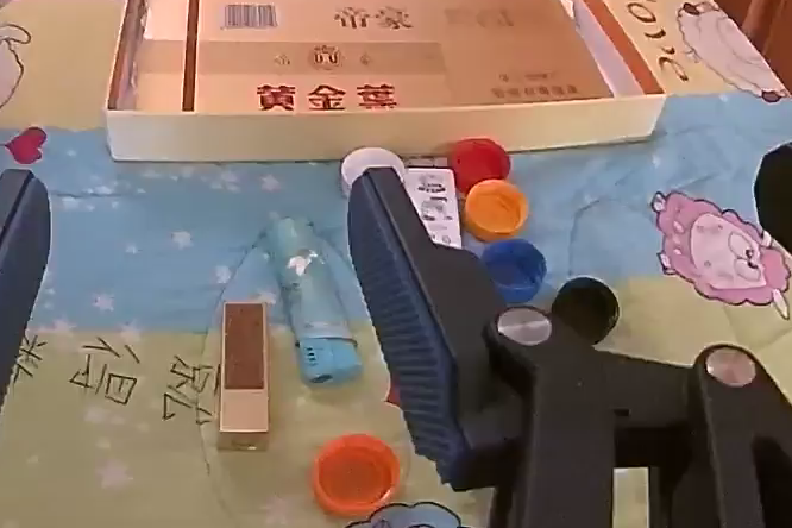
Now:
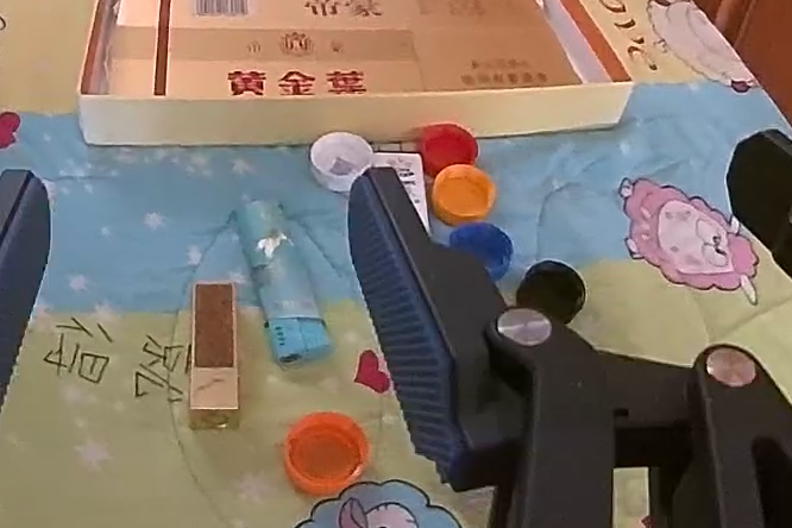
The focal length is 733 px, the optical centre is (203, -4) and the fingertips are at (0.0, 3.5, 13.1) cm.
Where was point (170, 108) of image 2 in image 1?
[198, 123]
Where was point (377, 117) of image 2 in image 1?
[408, 131]
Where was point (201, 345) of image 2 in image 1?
[230, 367]
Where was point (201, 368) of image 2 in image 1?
[230, 389]
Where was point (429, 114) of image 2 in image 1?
[461, 128]
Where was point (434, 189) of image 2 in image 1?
[466, 205]
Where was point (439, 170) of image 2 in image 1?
[471, 186]
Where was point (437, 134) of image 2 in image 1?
[468, 149]
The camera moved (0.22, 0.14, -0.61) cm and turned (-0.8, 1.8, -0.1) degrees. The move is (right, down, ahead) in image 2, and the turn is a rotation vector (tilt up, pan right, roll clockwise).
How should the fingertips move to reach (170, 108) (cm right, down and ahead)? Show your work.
In image 1: (198, 123)
Lens distortion: small
Corrected for the turn = (198, 123) rotated by (0.8, -1.8, 0.1) degrees = (175, 113)
Shift in x = 175 - 170 = 5 px, too small to triangulate
Depth ≈ 35.2 cm
Right of the camera = (x - centre x) · depth / focal length = (170 - 203) · 35.2 / 733 = -1.6 cm
Down from the camera = (y - centre y) · depth / focal length = (108 - (-4)) · 35.2 / 733 = 5.4 cm
Offset = (right, down, depth) - fingertips = (-1.6, 5.4, 35.2) - (0.0, 3.5, 13.1) = (-1.6, 1.9, 22.1) cm
If I closed now, would that point be between the fingertips? no
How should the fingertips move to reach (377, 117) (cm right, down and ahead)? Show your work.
In image 1: (408, 131)
Lens distortion: small
Corrected for the turn = (408, 131) rotated by (0.8, -1.8, 0.1) degrees = (383, 120)
Shift in x = 383 - 377 = 6 px, too small to triangulate
Depth ≈ 35.4 cm
Right of the camera ≈ 8.7 cm
Down from the camera ≈ 6.0 cm
Offset = (right, down, depth) - fingertips = (8.7, 6.0, 35.4) - (0.0, 3.5, 13.1) = (8.7, 2.5, 22.3) cm
If I closed now, would that point be between the fingertips? no
